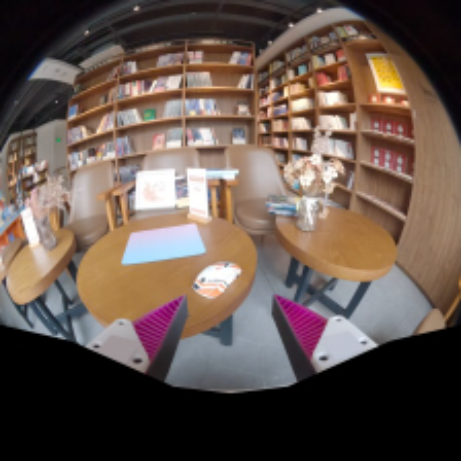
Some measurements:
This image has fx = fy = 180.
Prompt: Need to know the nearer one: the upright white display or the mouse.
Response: the mouse

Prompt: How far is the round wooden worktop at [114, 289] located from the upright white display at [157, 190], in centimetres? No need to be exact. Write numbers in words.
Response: ninety-two centimetres

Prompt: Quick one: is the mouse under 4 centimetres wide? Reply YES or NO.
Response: NO

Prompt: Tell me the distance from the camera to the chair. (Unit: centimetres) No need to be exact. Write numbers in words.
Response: ninety-four centimetres

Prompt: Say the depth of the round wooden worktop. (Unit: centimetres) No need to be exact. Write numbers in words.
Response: thirty-six centimetres

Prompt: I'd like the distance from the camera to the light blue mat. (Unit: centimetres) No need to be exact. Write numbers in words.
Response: fifty-six centimetres

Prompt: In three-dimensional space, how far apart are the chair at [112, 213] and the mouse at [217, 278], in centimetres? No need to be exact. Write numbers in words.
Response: ninety-two centimetres

